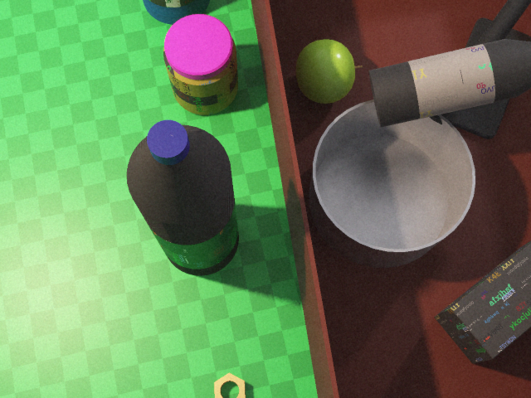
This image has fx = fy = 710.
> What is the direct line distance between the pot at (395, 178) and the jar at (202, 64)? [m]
0.262
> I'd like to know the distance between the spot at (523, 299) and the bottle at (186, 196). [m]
0.380
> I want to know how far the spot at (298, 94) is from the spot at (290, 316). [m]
0.270
